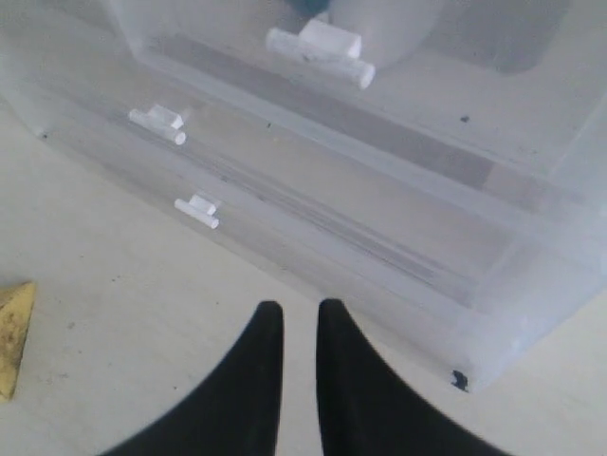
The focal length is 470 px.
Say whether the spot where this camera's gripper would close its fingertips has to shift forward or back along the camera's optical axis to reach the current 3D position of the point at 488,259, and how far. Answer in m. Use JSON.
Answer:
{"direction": "forward", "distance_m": 0.047}

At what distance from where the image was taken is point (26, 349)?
0.271 meters

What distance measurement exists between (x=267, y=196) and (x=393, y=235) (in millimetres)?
68

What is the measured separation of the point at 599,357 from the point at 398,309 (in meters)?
0.111

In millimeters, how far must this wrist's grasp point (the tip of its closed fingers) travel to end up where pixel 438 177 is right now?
70

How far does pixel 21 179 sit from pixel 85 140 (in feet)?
0.215

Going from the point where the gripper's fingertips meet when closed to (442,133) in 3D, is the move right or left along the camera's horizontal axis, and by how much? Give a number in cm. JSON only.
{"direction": "right", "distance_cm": 4.3}

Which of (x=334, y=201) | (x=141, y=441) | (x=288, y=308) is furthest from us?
(x=288, y=308)

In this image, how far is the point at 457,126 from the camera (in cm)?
13.8

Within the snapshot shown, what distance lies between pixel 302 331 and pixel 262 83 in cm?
15.4

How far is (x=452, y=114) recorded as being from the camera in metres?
0.136

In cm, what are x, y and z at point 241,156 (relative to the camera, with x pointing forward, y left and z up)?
(21.5, 2.8, 2.3)

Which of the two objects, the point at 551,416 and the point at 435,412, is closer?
the point at 435,412

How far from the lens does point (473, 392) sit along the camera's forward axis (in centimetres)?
24.1

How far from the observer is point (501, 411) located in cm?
23.6

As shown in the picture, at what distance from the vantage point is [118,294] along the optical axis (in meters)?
0.286

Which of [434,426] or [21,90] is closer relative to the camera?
[434,426]

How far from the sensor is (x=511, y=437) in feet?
0.752

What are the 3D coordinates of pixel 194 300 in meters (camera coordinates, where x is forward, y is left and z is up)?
(0.280, 0.064, -0.056)

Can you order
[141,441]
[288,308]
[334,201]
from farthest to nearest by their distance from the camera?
1. [288,308]
2. [334,201]
3. [141,441]

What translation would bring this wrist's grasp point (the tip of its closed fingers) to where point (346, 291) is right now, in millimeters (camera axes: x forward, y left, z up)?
(139, -25, -15)

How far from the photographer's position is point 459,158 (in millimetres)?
144

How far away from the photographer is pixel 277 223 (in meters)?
0.245

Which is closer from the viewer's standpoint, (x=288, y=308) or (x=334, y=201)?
(x=334, y=201)

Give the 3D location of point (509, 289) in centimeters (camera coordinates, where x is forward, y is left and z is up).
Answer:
(17.3, -7.6, -3.0)

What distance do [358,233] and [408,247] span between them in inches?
0.93

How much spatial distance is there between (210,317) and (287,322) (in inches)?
1.80
